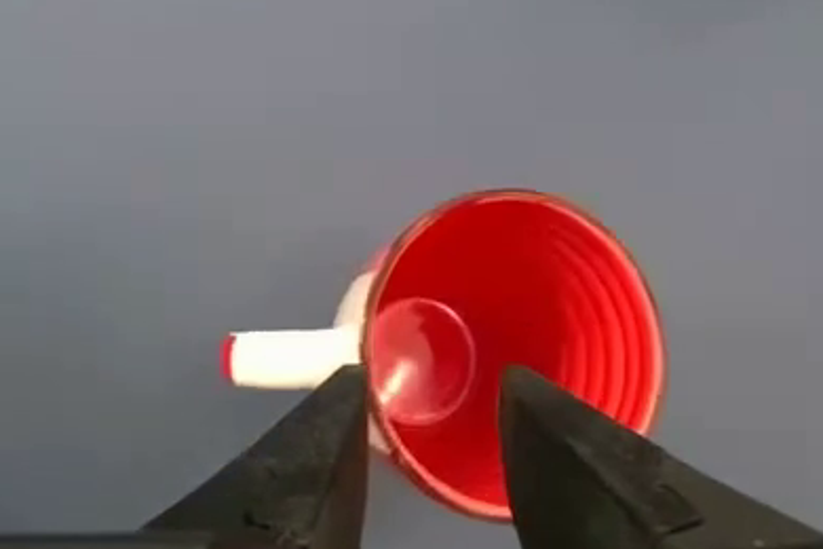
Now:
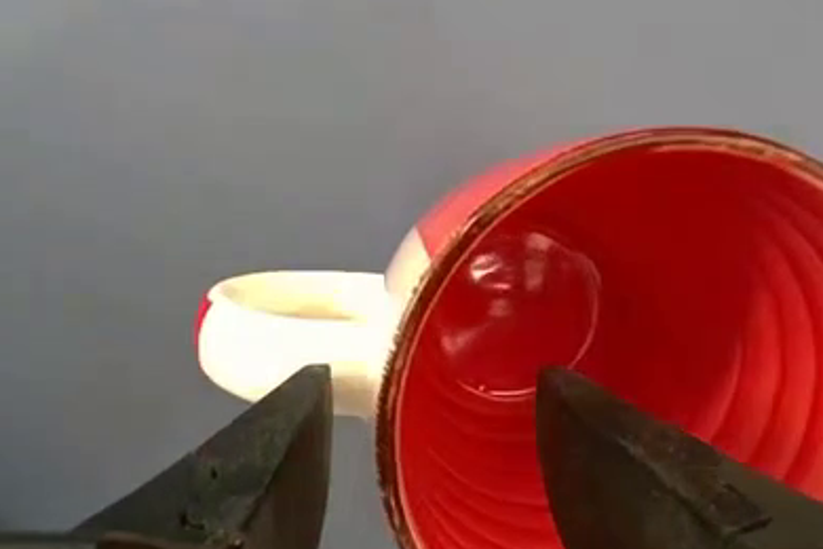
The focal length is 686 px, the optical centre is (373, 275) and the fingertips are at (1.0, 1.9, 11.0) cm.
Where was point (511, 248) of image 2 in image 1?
[402, 306]
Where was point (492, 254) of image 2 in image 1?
[396, 315]
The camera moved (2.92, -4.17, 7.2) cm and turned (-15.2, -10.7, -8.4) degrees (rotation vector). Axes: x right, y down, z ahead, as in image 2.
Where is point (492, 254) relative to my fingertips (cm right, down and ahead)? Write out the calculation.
In image 1: (396, 315)
Lens distortion: small
With the camera's turn undone = (396, 315) rotated by (15.2, 10.7, 8.4) degrees = (536, 143)
Shift in y = 143 − 254 = -111 px
Pixels from centre = 143 − 275 = -132 px
Depth = (focal length × move down − pixels from centre × move ahead) ÷ shift = (686 × (-4.17) − (-132) × 7.2) ÷ (-111) = (-2860.62 − (-950.4)) ÷ (-111) = -1910.22 ÷ (-111) = 17.2 cm
Right of the camera = (x − centre x) × depth ÷ focal length = (492 − 373) × 17.2 ÷ 686 = 3.0 cm
Down from the camera = (y − centre y) × depth ÷ focal length = (254 − 275) × 17.2 ÷ 686 = -0.5 cm
From the fingertips = (right, down, depth) − fingertips = (3.0, -0.5, 17.2) − (1.0, 1.9, 11.0) = (2.0, -2.4, 6.2) cm
Between the fingers? no
